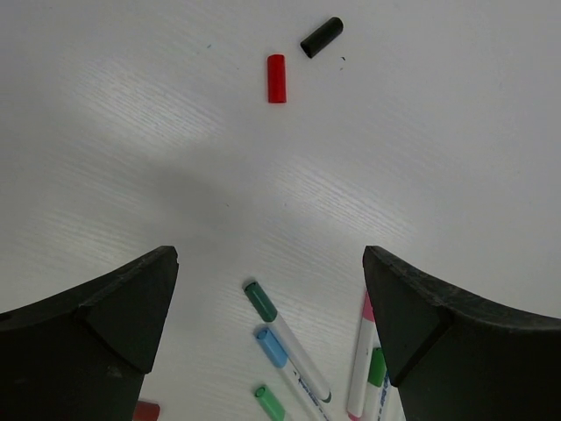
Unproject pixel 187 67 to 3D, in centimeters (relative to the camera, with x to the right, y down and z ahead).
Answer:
(-6.2, -9.5, 22.0)

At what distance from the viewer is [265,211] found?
24.8cm

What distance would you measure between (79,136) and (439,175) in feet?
0.872

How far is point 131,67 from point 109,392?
0.189m

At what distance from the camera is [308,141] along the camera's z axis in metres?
0.249

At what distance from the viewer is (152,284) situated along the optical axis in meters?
0.123

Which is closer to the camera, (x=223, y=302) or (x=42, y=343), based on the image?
(x=42, y=343)

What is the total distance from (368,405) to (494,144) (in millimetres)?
249

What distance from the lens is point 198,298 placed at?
0.246 metres

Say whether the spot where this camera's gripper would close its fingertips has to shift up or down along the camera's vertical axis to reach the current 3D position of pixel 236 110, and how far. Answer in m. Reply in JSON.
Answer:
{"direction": "up", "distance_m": 0.087}

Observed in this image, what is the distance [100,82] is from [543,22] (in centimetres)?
34.9

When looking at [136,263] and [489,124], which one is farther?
[489,124]

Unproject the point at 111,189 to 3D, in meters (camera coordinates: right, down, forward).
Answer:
(-0.110, -0.016, 0.220)

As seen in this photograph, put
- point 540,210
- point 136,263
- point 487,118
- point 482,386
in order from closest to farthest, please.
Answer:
1. point 482,386
2. point 136,263
3. point 487,118
4. point 540,210

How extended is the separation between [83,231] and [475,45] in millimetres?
323

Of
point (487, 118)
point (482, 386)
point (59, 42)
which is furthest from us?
point (487, 118)

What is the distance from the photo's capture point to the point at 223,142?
9.18 inches

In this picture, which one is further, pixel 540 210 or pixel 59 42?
pixel 540 210

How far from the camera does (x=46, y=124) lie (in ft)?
0.670

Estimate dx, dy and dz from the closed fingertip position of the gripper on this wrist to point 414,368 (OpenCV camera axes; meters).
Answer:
(0.043, 0.027, -0.054)

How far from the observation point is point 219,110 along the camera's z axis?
229 mm

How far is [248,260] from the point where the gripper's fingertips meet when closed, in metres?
0.104

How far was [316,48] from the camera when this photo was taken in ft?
0.766

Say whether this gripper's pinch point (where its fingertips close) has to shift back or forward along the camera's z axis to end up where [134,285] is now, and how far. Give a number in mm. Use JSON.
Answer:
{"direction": "back", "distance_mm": 41}

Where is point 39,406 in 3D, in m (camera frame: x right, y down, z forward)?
(-0.050, 0.039, 0.070)

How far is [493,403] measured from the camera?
64 mm
